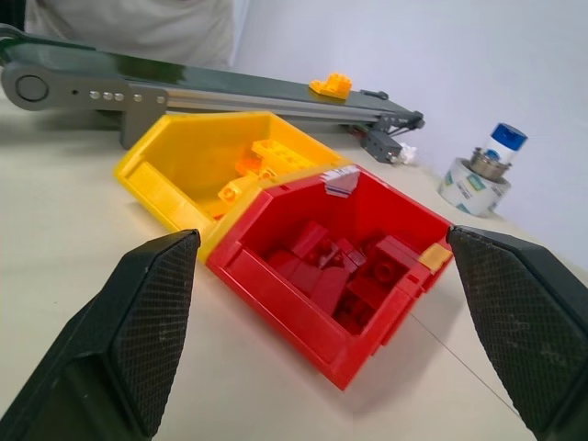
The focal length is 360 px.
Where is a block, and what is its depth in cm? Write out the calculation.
Location: (331, 84)
Edges: (314, 81), (351, 89)
Apparent size = √((351 − 314)² + (89 − 81)²) = 38 px
True size ≈ 6.6 cm
Depth = focal length × true size / apparent size = 360 × 6.6 / 38 = 62.5 cm
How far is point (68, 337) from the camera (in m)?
0.06
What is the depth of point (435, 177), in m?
0.65
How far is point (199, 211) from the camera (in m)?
0.25
